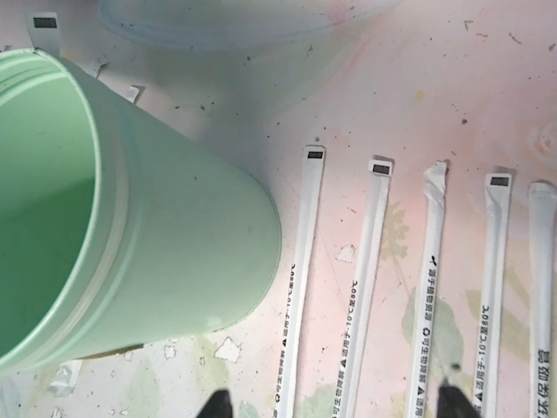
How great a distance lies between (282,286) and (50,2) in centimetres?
32.4

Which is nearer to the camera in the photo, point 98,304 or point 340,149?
point 98,304

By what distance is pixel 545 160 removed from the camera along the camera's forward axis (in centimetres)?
23.9

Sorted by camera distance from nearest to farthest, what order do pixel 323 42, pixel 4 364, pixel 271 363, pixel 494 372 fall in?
1. pixel 4 364
2. pixel 494 372
3. pixel 271 363
4. pixel 323 42

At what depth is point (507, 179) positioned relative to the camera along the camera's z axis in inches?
9.50

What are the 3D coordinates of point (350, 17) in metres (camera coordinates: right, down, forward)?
(0.053, -0.128, 0.296)

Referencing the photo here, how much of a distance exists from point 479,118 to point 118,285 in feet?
0.710

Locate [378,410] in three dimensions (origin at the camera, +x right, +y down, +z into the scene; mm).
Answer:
(58, 105, 255)

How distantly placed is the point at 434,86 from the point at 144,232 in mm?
197

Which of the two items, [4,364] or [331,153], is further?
[331,153]

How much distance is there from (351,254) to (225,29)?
0.614ft

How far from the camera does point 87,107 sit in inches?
6.20

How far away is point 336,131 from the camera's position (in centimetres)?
28.7

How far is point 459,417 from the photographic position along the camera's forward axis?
0.274 ft

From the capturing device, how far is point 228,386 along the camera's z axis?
0.943ft

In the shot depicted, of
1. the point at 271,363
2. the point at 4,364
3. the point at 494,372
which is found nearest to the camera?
the point at 4,364

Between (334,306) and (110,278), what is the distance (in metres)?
0.146

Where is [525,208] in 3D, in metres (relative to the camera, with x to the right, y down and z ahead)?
(0.144, -0.001, 0.240)

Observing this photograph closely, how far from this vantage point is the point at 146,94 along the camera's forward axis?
34.7 centimetres

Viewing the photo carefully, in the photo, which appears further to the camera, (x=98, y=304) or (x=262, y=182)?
(x=262, y=182)

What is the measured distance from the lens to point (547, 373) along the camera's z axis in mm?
222

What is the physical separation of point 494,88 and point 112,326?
239 millimetres

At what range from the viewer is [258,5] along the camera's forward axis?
1.063 feet
